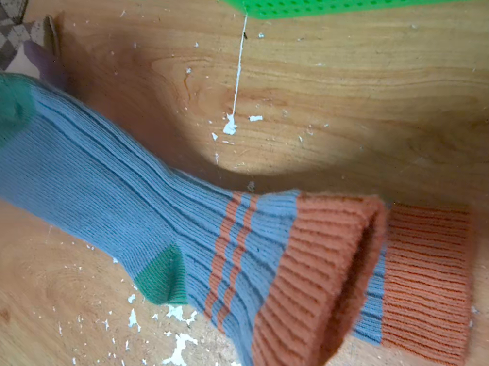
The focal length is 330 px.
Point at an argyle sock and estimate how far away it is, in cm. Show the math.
Position in the image: (415, 317)
Endpoints: (407, 351), (448, 209)
Span in pixels = √((448 - 407)² + (351 - 209)²) = 148 px
True span ≈ 7.4 cm
Depth = focal length · true span / span in pixels = 330 · 7.4 / 148 = 16.5 cm
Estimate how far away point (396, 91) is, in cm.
18.4
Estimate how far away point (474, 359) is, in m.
0.163
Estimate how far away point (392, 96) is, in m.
0.185
